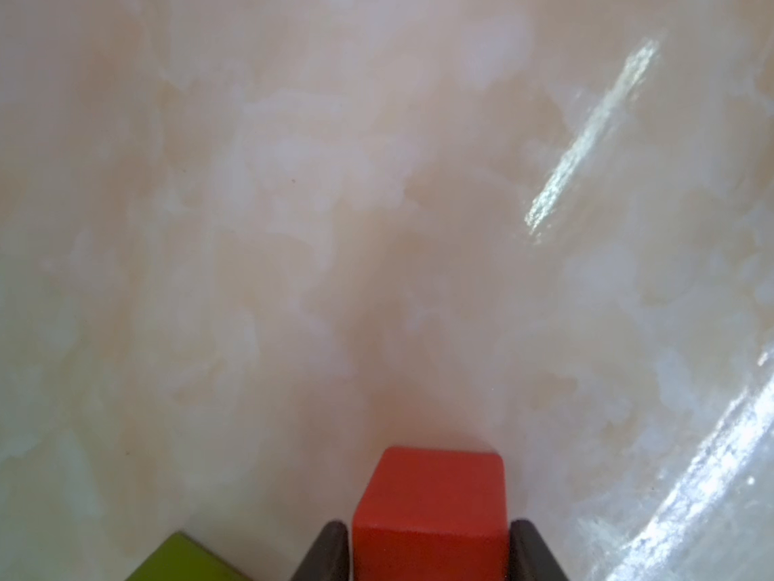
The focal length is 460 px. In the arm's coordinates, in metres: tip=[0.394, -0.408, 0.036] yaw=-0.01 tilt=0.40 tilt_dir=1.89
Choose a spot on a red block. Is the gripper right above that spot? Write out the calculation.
Red block: pixel (431, 561)
Where the gripper would land: (432, 541)
Offset right in the image ≈ 0.001 m
Offset up in the image ≈ 0.005 m (as if seen from straight overhead; perspective puts the point's pixel below the landing spot)
Image right, in the arm's axes = (cos(yaw), sin(yaw)) = (cos(-0.01), sin(-0.01)) = (1.000, -0.010)
Image up, in the arm's axes = (-sin(yaw), cos(yaw)) = (0.010, 1.000)
Move = offset right · image right + offset up · image up = 0.001 · (1.000, -0.010) + 0.005 · (0.010, 1.000) = (0.001, 0.005) m
Target = tip + move = (0.394, -0.408) + (0.001, 0.005) = (0.395, -0.403) m
Distance to move = √(0.001² + 0.005²) = 0.005 m
Lined up (within 0.02 m)? 0.005 < 0.02, so yes
